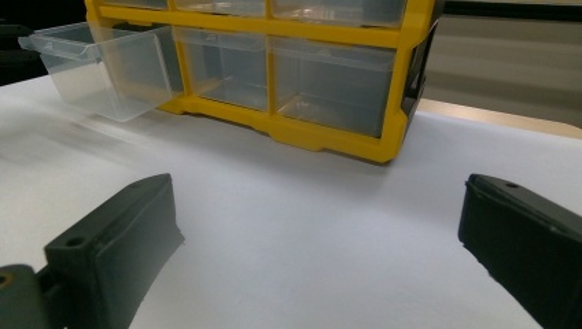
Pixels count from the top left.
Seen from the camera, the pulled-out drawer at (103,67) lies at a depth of 28 cm.
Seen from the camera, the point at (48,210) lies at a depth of 24 cm.
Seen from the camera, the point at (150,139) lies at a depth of 33 cm.
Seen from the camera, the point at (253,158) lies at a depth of 30 cm.
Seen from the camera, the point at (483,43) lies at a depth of 105 cm.
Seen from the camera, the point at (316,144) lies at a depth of 30 cm.
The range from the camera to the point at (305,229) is 22 cm.
